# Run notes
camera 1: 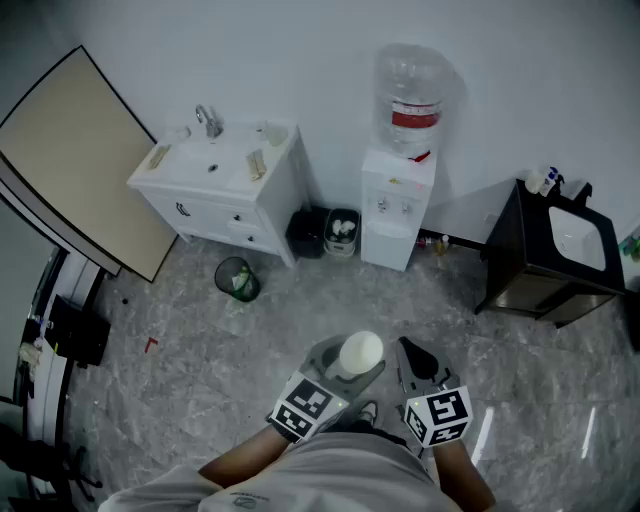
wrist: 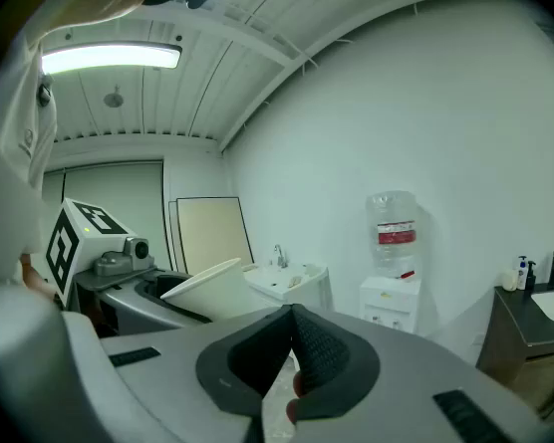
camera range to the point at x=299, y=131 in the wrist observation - 130.9 cm
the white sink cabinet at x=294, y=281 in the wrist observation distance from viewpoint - 109.0 cm
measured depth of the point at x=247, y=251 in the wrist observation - 218.2 cm
